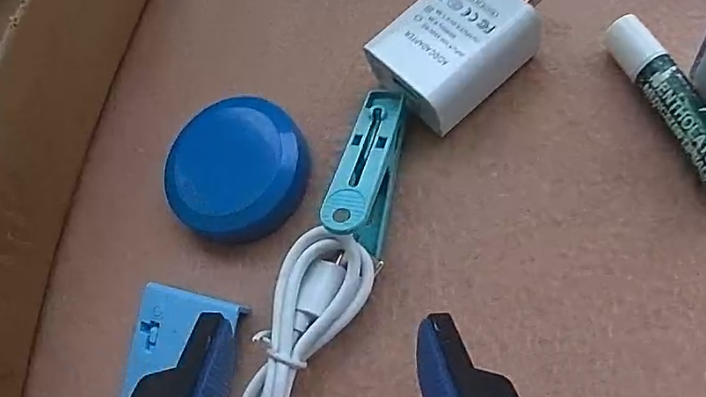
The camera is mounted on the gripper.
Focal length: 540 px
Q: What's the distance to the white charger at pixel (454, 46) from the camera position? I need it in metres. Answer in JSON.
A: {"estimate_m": 0.155}
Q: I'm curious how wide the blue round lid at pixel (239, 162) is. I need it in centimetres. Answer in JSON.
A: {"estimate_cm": 4.9}
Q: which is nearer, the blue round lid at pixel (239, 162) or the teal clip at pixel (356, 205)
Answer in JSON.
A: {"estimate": "teal clip"}
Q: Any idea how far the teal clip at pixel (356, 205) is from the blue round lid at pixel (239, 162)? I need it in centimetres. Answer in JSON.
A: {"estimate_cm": 4.9}
